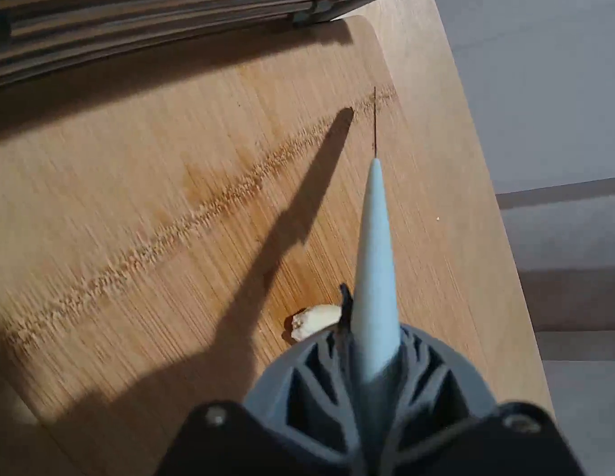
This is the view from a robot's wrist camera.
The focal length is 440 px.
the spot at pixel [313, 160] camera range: 0.220 meters
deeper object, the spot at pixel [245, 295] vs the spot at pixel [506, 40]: The spot at pixel [506, 40]
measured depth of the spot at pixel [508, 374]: 0.459 meters
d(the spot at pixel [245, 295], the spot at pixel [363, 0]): 0.149 meters
